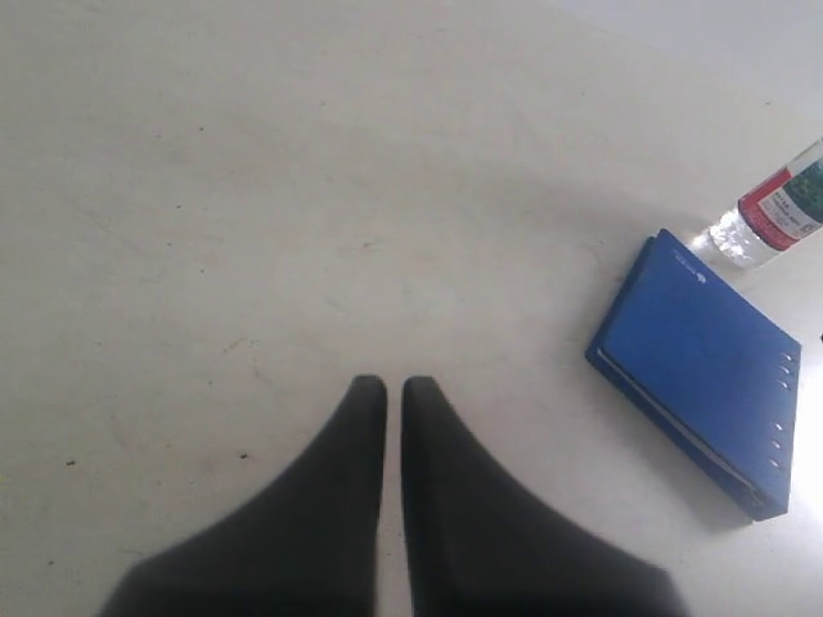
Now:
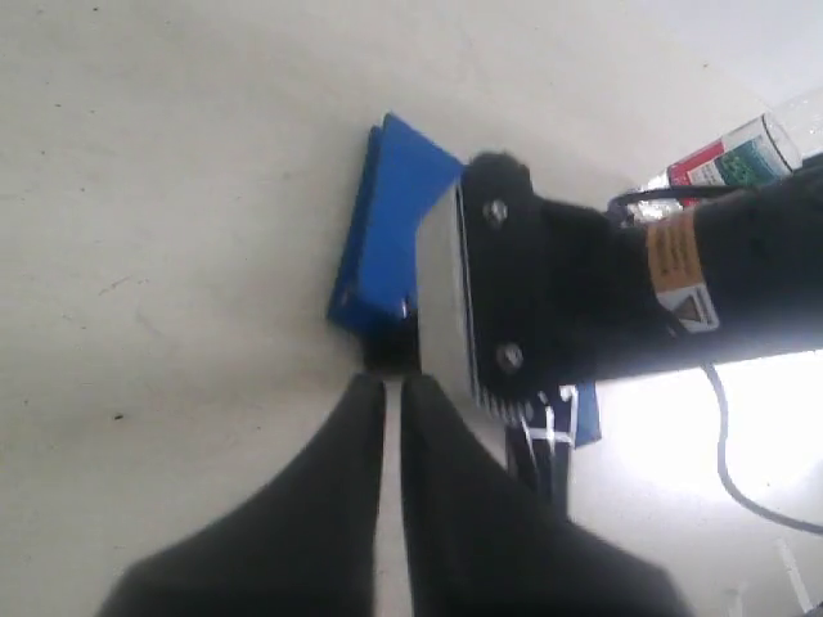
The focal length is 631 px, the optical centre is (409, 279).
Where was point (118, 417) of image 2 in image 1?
[244, 456]
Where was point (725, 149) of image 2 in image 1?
[792, 174]
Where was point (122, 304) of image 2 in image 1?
[239, 361]
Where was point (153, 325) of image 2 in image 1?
[266, 378]
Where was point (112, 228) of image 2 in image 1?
[227, 300]
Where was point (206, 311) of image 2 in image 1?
[308, 364]
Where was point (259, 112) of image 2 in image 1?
[338, 194]
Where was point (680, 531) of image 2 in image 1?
[809, 563]
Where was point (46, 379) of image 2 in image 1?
[184, 426]
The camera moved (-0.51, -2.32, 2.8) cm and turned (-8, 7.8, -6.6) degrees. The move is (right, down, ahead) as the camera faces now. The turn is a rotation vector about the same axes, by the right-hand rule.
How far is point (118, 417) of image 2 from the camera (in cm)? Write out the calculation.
Match in image 1: (244, 456)
Lens distortion: small
Without the rotation = (244, 456) rotated by (8, -7.8, 6.6) degrees = (139, 345)
Parallax in y = 345 − 417 = -72 px
Pixels from centre = 345 − 279 = 66 px
Depth = (focal length × move down − pixels from centre × move ahead) ÷ parallax = (631 × (-2.32) − 66 × 2.8) ÷ (-72) = (-1463.92 − 184.8) ÷ (-72) = -1648.72 ÷ (-72) = 22.9 cm
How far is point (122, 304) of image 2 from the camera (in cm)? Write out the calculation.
Match in image 1: (239, 361)
Lens distortion: small
Without the rotation = (239, 361) rotated by (8, -7.8, 6.6) degrees = (141, 248)
Parallax in y = 248 − 304 = -56 px
Pixels from centre = 248 − 279 = -31 px
Depth = (focal length × move down − pixels from centre × move ahead) ÷ parallax = (631 × (-2.32) − (-31) × 2.8) ÷ (-56) = (-1463.92 − (-86.8)) ÷ (-56) = -1377.12 ÷ (-56) = 24.6 cm
